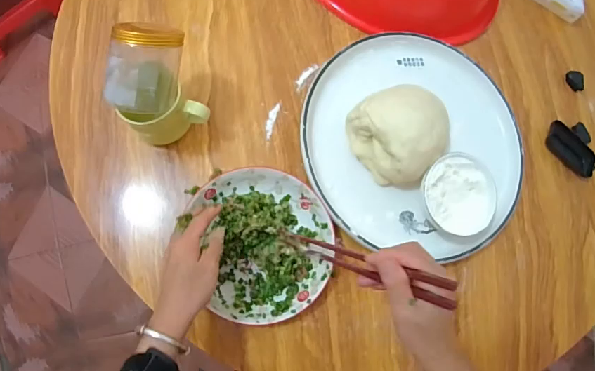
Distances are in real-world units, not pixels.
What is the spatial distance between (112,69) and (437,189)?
0.420 meters

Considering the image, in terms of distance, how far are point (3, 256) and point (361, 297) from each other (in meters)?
1.266

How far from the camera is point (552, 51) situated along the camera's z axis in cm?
70.4

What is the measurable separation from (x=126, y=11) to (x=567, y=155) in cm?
78.5

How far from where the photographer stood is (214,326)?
55.5cm

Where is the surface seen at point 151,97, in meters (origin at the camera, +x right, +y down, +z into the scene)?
(-0.170, -0.107, 0.484)

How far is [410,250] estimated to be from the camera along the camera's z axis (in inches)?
15.43

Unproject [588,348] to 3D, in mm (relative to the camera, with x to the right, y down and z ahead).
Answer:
(1238, 634, 1409)

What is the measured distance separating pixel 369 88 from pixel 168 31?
312 mm

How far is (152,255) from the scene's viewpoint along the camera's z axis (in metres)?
0.563

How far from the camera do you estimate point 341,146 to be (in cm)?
59.5

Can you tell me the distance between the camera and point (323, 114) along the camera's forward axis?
0.601 meters

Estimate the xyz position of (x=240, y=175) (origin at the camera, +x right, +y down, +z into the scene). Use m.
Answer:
(-0.074, -0.014, 0.566)

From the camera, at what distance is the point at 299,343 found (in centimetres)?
55.7

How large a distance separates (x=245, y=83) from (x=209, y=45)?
86 mm

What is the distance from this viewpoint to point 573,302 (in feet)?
2.013

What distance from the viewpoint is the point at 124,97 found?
1.432 feet

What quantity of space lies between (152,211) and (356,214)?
0.910ft
